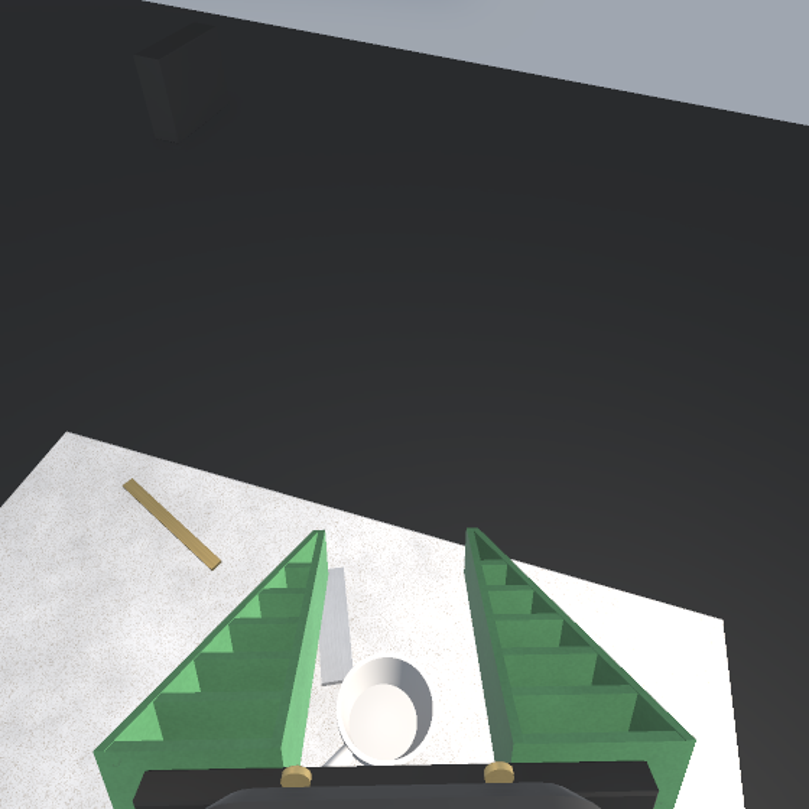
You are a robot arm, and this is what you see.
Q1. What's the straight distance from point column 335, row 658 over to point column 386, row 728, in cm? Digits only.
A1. 7.4

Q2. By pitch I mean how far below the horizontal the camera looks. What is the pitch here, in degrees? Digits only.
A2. 50

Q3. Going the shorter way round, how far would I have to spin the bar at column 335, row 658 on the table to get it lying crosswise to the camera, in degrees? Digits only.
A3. 81

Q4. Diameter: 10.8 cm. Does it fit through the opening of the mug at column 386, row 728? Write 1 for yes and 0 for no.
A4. 0

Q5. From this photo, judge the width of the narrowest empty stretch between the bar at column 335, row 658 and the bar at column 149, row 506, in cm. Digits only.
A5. 9.9

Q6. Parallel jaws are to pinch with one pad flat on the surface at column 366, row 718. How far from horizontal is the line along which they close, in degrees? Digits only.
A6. 90

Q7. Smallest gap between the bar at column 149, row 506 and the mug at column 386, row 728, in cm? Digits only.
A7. 18.7

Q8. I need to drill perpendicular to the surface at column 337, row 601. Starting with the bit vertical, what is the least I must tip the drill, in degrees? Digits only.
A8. 0

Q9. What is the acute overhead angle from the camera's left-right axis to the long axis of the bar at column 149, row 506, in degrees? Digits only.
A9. 38

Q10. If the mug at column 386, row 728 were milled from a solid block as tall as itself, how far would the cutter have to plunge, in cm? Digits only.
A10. 6.6

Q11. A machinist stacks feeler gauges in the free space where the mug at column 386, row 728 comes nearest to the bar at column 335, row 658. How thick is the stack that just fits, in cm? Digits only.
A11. 0.7

